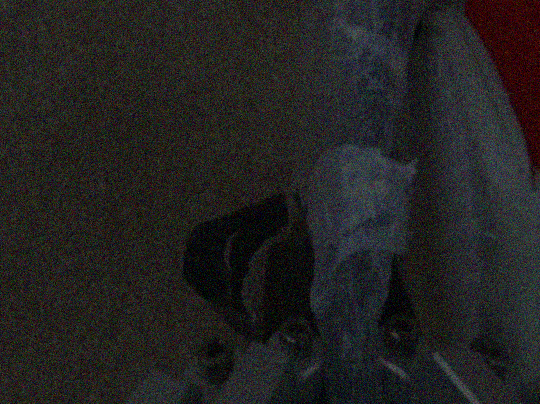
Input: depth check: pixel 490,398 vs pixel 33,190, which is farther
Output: Pixel 33,190.
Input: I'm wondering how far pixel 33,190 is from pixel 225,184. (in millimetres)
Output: 148 mm.
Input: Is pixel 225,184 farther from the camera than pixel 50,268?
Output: Yes.
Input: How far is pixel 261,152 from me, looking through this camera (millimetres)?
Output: 385 mm.
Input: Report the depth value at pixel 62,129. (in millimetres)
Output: 329 mm.
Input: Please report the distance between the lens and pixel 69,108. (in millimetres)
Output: 335 mm.
